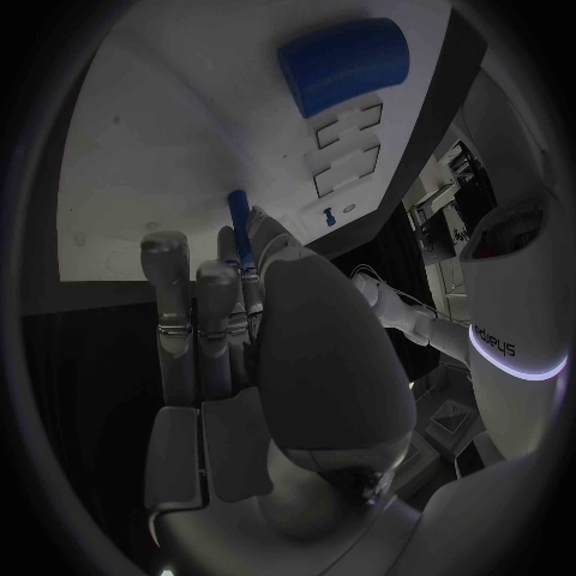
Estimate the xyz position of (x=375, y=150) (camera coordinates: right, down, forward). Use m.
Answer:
(0.082, -0.099, 0.112)

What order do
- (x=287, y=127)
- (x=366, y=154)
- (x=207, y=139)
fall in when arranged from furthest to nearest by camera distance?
(x=366, y=154)
(x=287, y=127)
(x=207, y=139)

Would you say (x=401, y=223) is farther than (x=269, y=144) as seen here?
Yes

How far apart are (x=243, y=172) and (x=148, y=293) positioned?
0.28 meters

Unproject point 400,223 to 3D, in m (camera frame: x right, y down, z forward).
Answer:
(1.040, -0.455, 1.185)

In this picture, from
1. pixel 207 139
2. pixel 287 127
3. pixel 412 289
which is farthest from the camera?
pixel 412 289

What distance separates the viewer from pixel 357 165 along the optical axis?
0.417 feet

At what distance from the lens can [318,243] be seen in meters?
0.38

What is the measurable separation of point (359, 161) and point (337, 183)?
0.03 metres

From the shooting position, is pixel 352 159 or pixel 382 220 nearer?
pixel 352 159

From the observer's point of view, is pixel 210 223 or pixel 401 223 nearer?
pixel 210 223

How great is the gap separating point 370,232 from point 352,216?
0.942ft

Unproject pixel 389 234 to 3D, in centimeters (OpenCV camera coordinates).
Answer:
(93.7, -37.6, 123.0)

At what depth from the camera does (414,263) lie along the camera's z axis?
1162 millimetres

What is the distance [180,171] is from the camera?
0.08 m

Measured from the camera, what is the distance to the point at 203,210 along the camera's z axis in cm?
12.0

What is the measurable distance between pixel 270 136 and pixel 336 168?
0.211ft

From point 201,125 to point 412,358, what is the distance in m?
1.67

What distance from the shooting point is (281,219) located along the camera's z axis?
0.684 ft

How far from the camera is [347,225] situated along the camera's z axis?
0.35m

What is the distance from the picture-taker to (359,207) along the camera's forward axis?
0.26m

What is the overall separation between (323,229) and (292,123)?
9.11 inches

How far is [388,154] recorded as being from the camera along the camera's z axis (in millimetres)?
149
